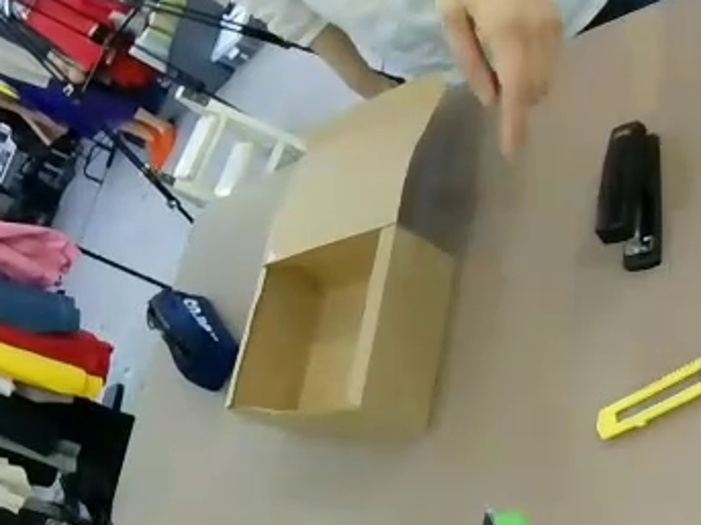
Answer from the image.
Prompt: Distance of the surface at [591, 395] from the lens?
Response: Looks like 55 cm.

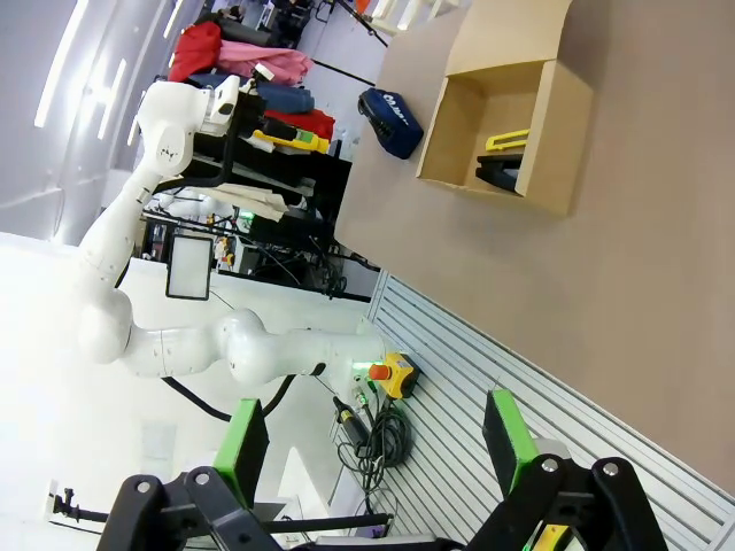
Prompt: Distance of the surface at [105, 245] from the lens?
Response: Looks like 66 cm.

